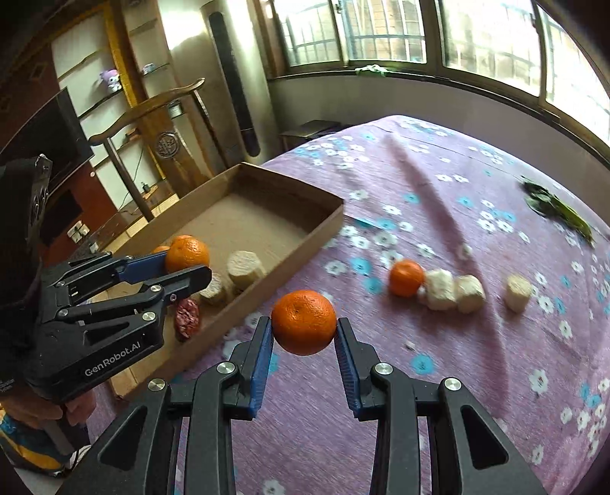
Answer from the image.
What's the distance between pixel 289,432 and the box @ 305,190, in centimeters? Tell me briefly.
The direct distance between pixel 289,432 and the box @ 305,190 works out to 26.1 centimeters.
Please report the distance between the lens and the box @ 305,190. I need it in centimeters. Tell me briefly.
Measured from the camera, the box @ 305,190 is 28.5 centimeters away.
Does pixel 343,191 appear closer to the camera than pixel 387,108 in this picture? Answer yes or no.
yes
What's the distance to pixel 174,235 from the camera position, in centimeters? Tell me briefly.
Pixel 174,235 appears at a camera distance of 31.4 centimeters.
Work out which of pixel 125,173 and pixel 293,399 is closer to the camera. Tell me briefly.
In the depth comparison of pixel 125,173 and pixel 293,399, the closer one is pixel 293,399.
